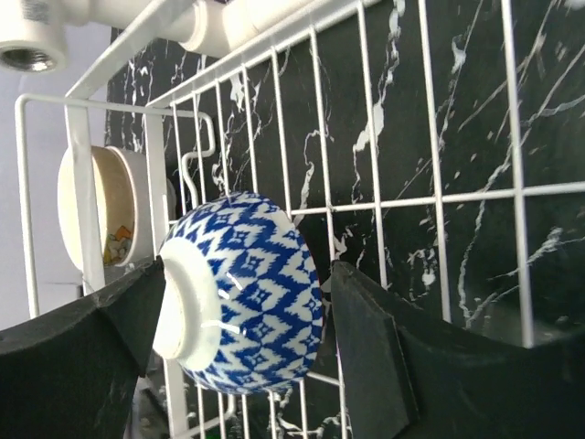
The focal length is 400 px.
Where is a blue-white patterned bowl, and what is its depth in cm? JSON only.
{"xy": [239, 326], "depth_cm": 18.0}
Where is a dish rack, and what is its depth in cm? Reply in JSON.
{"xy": [298, 29], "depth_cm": 19.1}
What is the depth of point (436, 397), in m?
0.060
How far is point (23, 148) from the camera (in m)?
0.235
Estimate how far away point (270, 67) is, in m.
0.269
